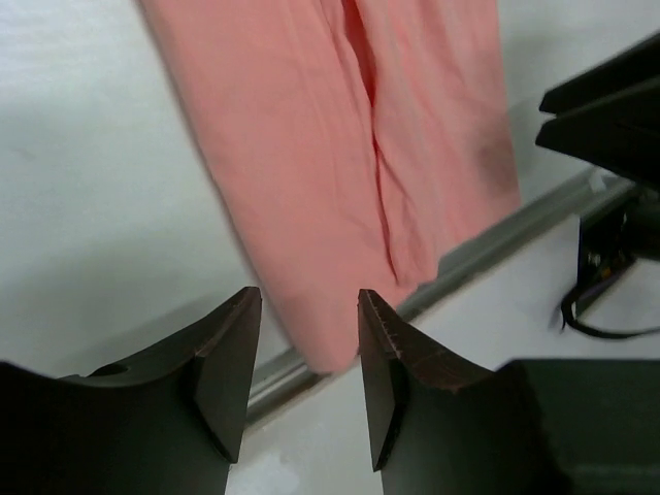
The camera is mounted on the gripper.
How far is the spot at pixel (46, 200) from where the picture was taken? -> Around 148mm
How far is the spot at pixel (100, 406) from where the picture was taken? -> Around 46mm
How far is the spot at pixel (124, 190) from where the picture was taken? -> Around 162mm
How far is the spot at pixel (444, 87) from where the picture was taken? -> Around 250mm
